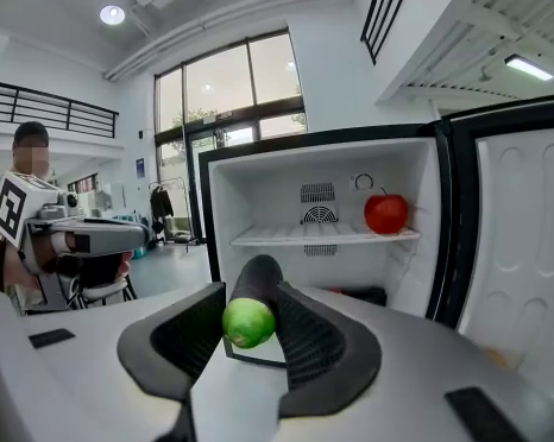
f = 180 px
point (315,203) camera range ... 476 millimeters
viewer distance to point (332,242) ... 319 millimeters
deeper of point (351,73) and point (211,212) ... Point (351,73)
point (134,155) distance from lens ... 3305 millimeters
